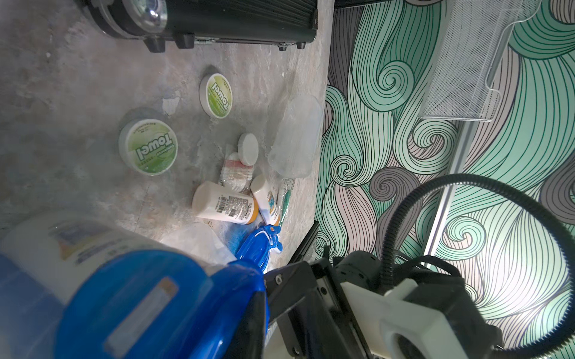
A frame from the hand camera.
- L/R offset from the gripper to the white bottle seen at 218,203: 3 inches left
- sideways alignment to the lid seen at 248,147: 2 inches left
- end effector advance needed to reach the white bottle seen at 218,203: 5 inches
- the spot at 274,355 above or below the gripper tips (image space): below
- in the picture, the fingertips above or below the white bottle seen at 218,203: below
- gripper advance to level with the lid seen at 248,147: 9 inches
